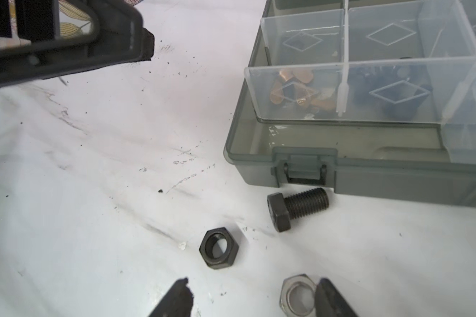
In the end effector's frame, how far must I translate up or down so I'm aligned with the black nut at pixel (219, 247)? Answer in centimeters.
For the arm to point straight at the black nut at pixel (219, 247), its up/down shift in the gripper's own frame is 5.1 cm down.
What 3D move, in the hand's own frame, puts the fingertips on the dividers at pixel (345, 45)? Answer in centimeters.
Measured from the fingertips in the gripper's own frame, the dividers at pixel (345, 45) lies 7.0 cm right, 7.5 cm up and 12.2 cm forward.
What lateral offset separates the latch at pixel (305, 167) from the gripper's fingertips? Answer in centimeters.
3.7 cm right to line up with the latch at pixel (305, 167).
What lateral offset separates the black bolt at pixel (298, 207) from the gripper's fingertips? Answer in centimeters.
3.5 cm right to line up with the black bolt at pixel (298, 207).
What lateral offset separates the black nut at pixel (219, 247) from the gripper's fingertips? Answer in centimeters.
2.0 cm left to line up with the black nut at pixel (219, 247).
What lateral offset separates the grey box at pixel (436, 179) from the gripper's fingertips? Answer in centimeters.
10.4 cm right to line up with the grey box at pixel (436, 179).
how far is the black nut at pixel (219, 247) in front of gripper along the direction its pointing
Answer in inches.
Roughly 2.7 in ahead of the tips.
